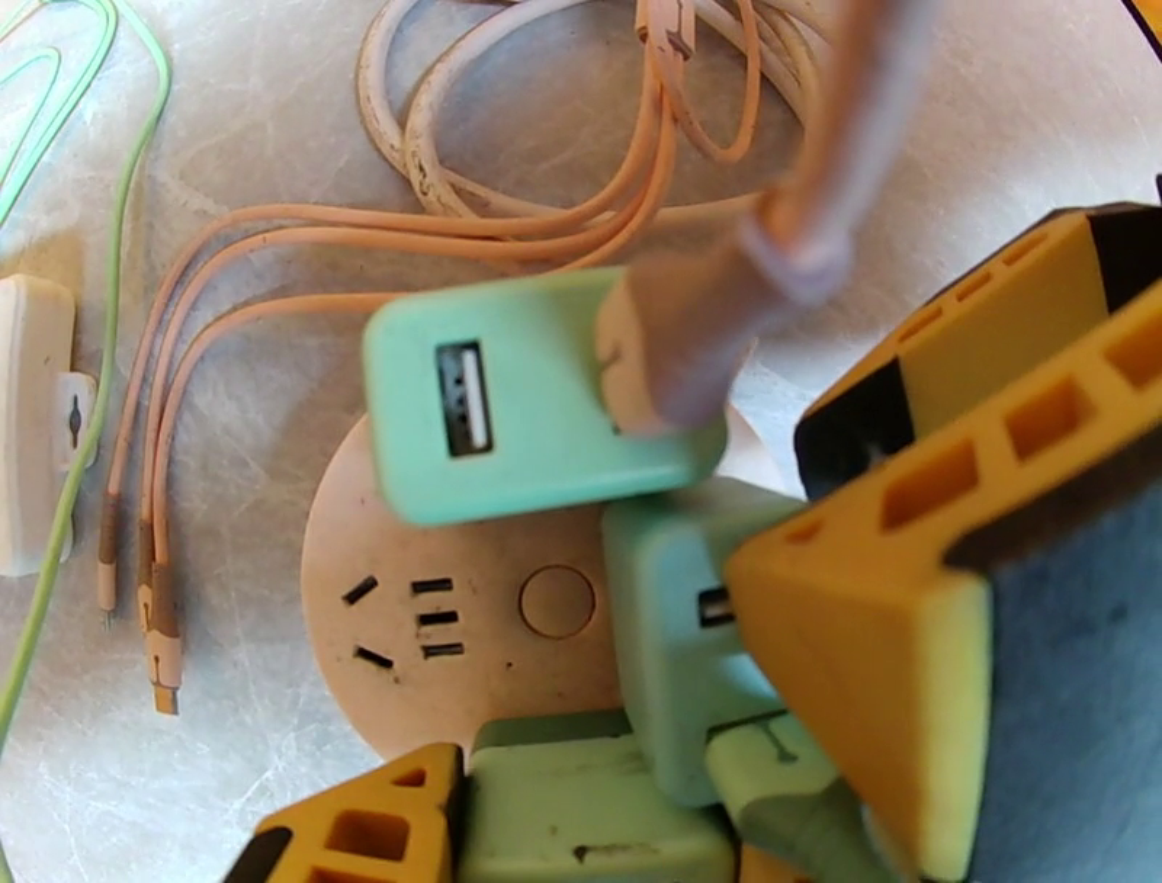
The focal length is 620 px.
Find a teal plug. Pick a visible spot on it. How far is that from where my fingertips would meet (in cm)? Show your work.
Where the fingertips would meet: at (599, 765), depth ≈ 9.0 cm
Teal plug: at (490, 421), depth ≈ 6.4 cm
Ahead = object depth - fingertip depth = 6.4 - 9.0 = -2.6 cm
Right of the fingertips ≈ -1.2 cm
Down from the fingertips ≈ -5.3 cm
Straight-line distance = sqrt(ahead^2 + right^2 + down^2) = sqrt((-2.6)^2 + (-1.2)^2 + (-5.3)^2) = 6.0 cm
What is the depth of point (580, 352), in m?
0.065
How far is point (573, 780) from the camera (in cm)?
8.2
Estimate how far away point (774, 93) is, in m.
0.143
